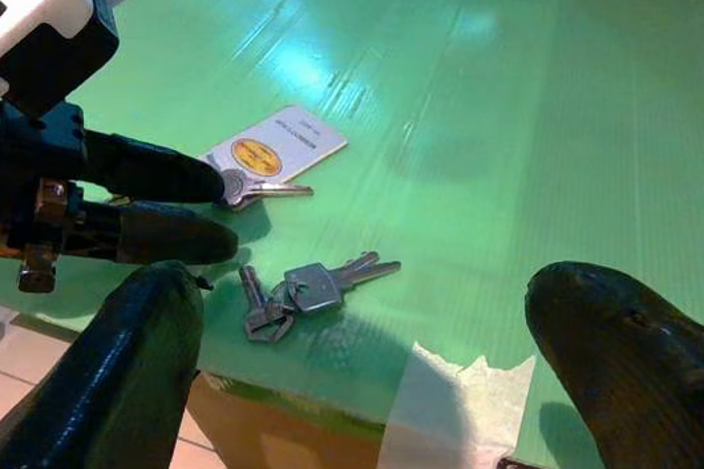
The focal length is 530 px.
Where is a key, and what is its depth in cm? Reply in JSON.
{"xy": [316, 287], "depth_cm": 22.3}
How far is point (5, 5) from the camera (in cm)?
14.7
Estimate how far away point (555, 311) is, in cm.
9.2
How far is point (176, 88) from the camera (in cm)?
34.9
